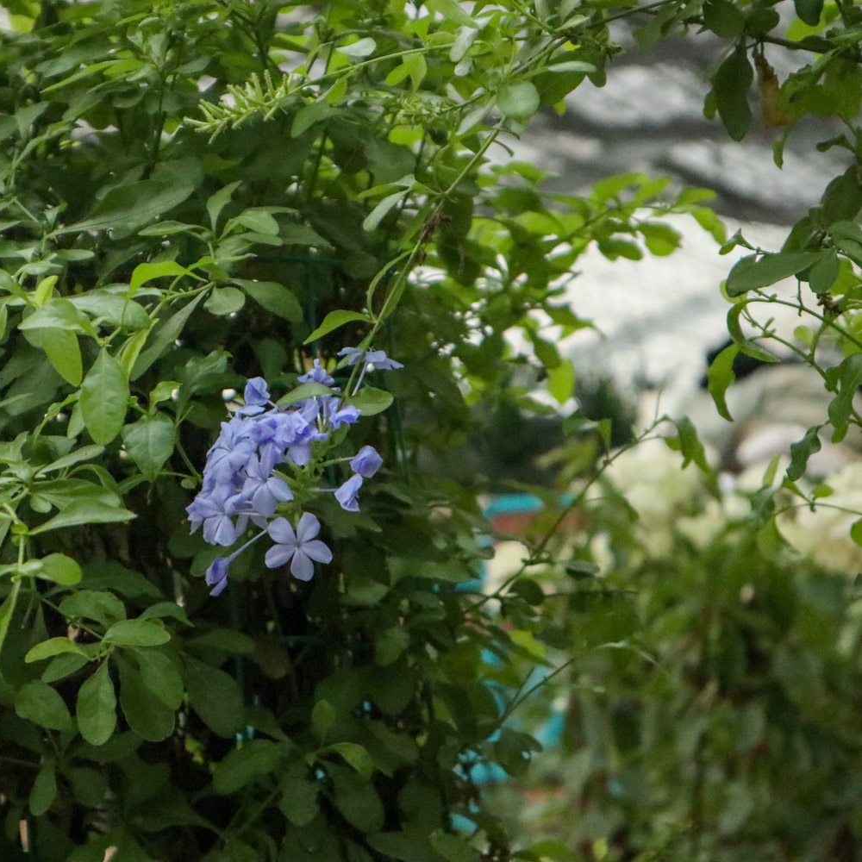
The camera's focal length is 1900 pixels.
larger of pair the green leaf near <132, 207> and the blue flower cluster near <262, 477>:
The blue flower cluster
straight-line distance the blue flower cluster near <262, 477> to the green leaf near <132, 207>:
17.2 centimeters
